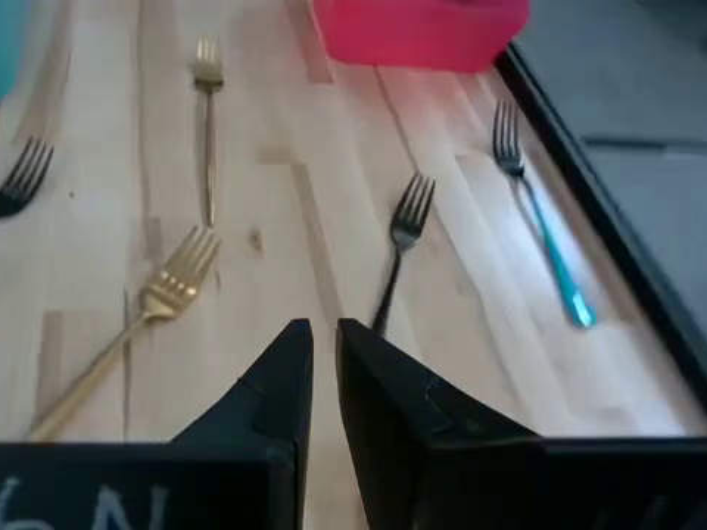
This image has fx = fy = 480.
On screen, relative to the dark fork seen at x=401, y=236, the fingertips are lower.
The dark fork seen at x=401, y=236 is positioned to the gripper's right.
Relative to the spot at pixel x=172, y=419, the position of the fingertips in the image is higher.
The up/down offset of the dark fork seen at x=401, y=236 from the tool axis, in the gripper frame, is 4.8 cm down.
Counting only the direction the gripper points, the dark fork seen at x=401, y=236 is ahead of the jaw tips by 23.0 cm.
